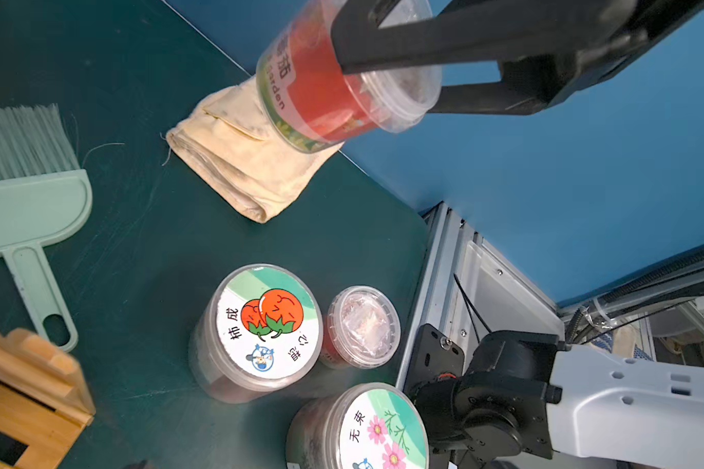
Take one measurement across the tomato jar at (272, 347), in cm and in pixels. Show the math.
Actual size ≈ 7.9 cm
Endpoints: (206, 308), (310, 369)
Size in pixels = √((310 - 206)² + (369 - 308)²) = 121 px
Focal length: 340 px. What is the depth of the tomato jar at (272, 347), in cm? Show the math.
Distance = focal length · actual size / size in pixels = 340 · 7.9 / 121 = 22.2 cm
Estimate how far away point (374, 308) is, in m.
0.312
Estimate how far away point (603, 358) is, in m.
0.250
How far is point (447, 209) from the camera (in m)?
0.545
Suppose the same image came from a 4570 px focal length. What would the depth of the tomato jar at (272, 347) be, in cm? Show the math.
Distance = focal length · actual size / size in pixels = 4570 · 7.9 / 121 = 298.4 cm
